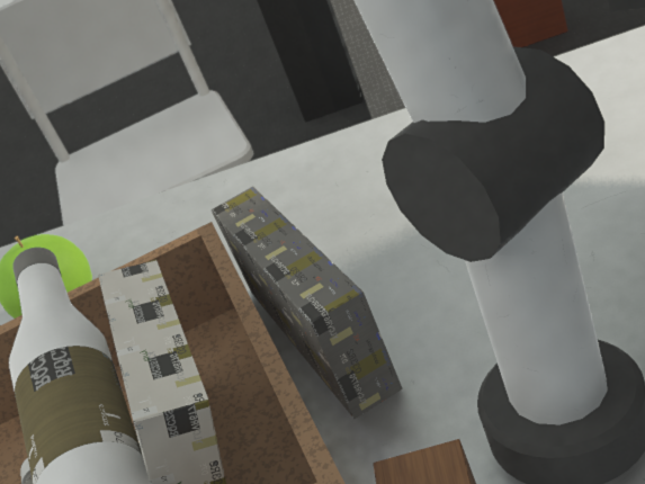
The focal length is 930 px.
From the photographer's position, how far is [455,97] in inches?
15.52

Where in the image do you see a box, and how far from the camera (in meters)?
(310,301), 0.567 meters

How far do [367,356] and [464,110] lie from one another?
225mm

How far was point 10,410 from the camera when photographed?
710mm

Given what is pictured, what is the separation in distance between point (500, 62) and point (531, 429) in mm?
206

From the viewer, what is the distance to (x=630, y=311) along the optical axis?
23.37 inches

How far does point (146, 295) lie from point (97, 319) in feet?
0.439

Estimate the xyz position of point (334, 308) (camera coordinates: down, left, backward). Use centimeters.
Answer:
(4.0, -0.7, -55.4)

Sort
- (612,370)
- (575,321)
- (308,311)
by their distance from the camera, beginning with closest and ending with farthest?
(575,321)
(612,370)
(308,311)

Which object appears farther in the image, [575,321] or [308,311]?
[308,311]

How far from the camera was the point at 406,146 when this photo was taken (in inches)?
16.14

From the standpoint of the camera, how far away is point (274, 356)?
1.816 ft

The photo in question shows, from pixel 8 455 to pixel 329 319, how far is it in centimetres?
28.9

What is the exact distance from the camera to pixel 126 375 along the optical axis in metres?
0.507

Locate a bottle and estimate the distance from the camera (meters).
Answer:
[74,413], 0.499 meters

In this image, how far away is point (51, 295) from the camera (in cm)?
59.2

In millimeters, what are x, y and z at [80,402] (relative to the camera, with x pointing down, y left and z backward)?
(88, 132, -506)

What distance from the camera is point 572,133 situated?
411 mm
